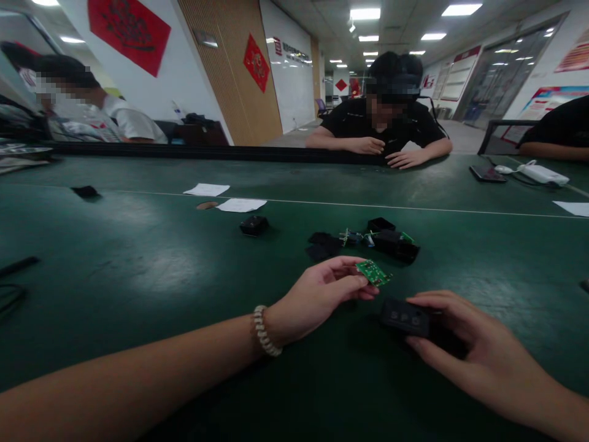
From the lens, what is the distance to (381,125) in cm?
83.2

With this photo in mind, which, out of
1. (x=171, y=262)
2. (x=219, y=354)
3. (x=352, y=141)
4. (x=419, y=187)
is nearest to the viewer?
(x=219, y=354)

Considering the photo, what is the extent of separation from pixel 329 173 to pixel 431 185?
1.089ft

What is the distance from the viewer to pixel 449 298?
0.605ft

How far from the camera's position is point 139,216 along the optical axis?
0.54 m

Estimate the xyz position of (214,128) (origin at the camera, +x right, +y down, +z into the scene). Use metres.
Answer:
(-0.869, -1.400, 2.427)

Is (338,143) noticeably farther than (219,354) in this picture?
Yes

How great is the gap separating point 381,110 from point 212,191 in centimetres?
77.9

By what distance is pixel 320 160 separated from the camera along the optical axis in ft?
2.49

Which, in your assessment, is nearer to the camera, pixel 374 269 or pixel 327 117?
pixel 374 269

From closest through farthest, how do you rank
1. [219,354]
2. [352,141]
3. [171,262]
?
[219,354], [171,262], [352,141]

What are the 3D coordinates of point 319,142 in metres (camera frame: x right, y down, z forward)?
(0.110, -0.439, 0.820)

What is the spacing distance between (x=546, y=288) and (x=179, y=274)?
0.56 m

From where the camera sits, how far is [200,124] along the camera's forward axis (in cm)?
235.7

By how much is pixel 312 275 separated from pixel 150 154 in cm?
103.8

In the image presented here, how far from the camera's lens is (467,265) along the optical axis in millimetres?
285

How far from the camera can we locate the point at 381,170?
65.9cm

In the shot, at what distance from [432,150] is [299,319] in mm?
854

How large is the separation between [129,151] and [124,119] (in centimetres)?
63.4

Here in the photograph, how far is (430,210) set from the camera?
0.42 m

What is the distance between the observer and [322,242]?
14.65 inches

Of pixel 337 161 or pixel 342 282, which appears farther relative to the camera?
pixel 337 161

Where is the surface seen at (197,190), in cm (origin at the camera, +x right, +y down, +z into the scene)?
(-27.1, -11.7, 63.6)
